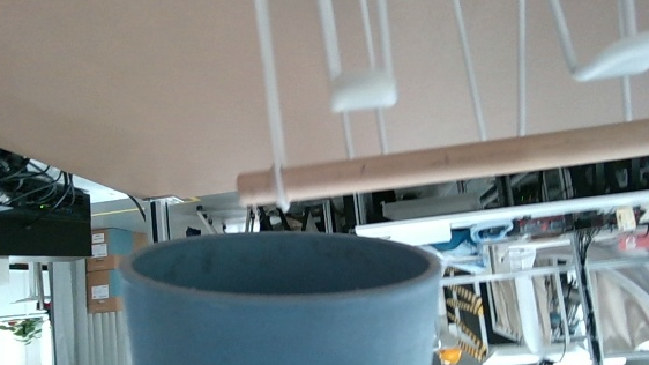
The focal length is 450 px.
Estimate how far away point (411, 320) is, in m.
0.09
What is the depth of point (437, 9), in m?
0.37
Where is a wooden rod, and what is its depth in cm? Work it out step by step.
Pixel: (465, 164)
Edges: (460, 145), (464, 179)
Size in the image = sqrt((464 - 460)^2 + (179 - 145)^2) = 34 px
Real size: about 1.3 cm
Distance from the camera = focal length * real size / size in the image = 450 * 1.3 / 34 = 17.2 cm
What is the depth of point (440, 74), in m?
0.48
